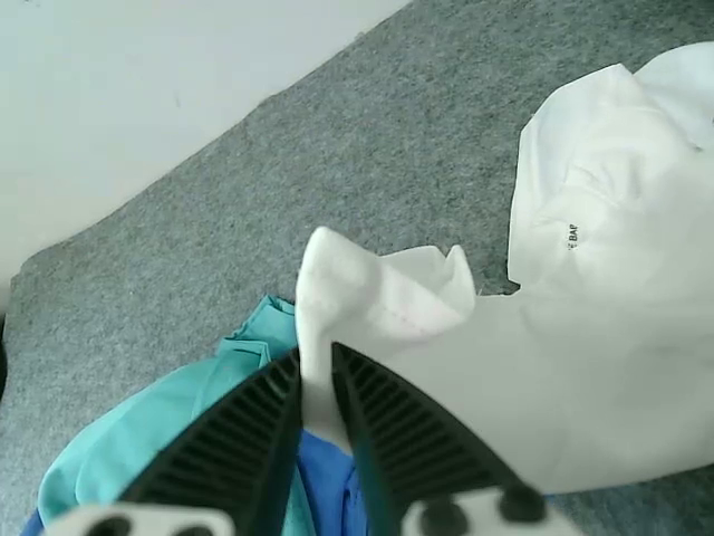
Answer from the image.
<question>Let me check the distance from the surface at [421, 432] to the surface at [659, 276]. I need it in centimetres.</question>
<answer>About 15.3 centimetres.</answer>
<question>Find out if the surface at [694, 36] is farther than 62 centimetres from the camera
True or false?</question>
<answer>false</answer>
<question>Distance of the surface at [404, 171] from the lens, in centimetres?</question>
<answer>Depth: 36.5 centimetres.</answer>
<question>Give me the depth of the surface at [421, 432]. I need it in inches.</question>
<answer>I'd say 3.8 inches.</answer>
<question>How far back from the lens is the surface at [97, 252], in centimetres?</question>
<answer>It's about 52.7 centimetres away.</answer>
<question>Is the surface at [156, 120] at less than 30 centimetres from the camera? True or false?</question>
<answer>false</answer>
